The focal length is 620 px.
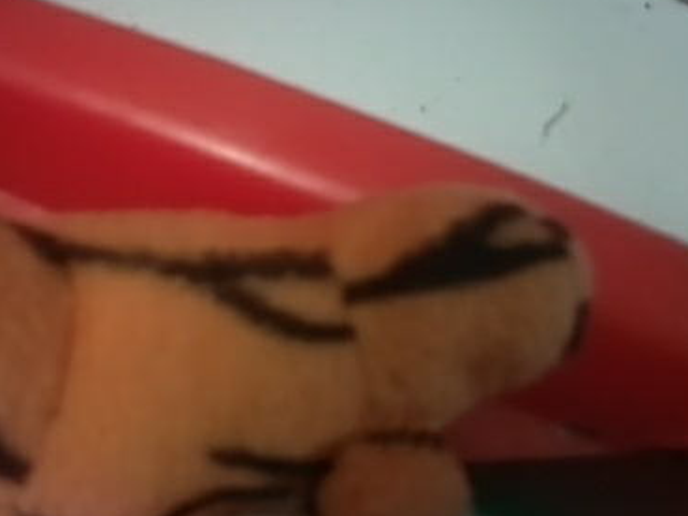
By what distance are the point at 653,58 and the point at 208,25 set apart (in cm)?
6.1

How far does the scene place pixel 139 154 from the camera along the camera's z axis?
0.203 feet

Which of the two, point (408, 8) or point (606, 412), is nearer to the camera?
point (606, 412)

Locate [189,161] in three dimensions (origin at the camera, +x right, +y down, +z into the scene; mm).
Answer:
(-15, -10, 61)

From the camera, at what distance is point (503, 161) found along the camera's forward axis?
0.086 m

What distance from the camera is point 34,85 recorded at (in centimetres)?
6.0

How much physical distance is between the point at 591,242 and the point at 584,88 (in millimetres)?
37

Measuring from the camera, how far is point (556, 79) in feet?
0.295

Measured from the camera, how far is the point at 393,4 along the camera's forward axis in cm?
9.1

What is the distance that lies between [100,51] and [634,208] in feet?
0.223

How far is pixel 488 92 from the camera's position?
89 mm

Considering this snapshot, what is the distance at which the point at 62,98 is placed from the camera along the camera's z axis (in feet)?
0.198

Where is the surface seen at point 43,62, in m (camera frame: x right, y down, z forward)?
(-0.030, -0.020, 0.060)

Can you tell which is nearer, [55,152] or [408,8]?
[55,152]

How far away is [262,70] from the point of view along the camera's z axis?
3.40 inches

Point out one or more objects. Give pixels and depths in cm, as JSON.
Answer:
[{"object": "tiger", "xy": [174, 389], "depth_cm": 3.9}]
